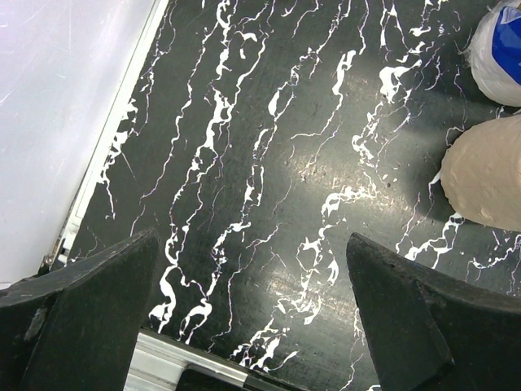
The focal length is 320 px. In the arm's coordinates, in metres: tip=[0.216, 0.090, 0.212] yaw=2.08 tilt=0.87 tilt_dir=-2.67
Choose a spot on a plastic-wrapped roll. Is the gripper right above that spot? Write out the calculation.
Plastic-wrapped roll: pixel (480, 174)
Where the gripper would land: (247, 214)
Offset right in the picture ≈ 0.213 m
Offset up in the picture ≈ 0.039 m
Picture right, in the arm's axes = (cos(yaw), sin(yaw)) = (cos(2.08), sin(2.08)) = (-0.487, 0.873)
Picture up, in the arm's axes = (-sin(yaw), cos(yaw)) = (-0.873, -0.487)
Move = offset right · picture right + offset up · picture up = 0.213 · (-0.487, 0.873) + 0.039 · (-0.873, -0.487) = (-0.138, 0.167) m
Goal = tip + move = (0.216, 0.090) + (-0.138, 0.167) = (0.078, 0.257) m
Length of the move = √((-0.138)² + 0.167²) = 0.217 m
Lined up (within 0.02 m)? 0.217 ≥ 0.02, so no
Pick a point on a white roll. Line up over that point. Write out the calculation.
White roll: pixel (494, 81)
Where the gripper would land: (247, 214)
Offset right in the picture ≈ 0.248 m
Offset up in the picture ≈ 0.134 m
Picture right, in the arm's axes = (cos(yaw), sin(yaw)) = (cos(2.08), sin(2.08)) = (-0.487, 0.873)
Picture up, in the arm's axes = (-sin(yaw), cos(yaw)) = (-0.873, -0.487)
Move = offset right · picture right + offset up · picture up = 0.248 · (-0.487, 0.873) + 0.134 · (-0.873, -0.487) = (-0.238, 0.151) m
Goal = tip + move = (0.216, 0.090) + (-0.238, 0.151) = (-0.022, 0.241) m
Length of the move = √((-0.238)² + 0.151²) = 0.282 m
Lined up before the move (within 0.02 m)? 0.282 ≥ 0.02, so no
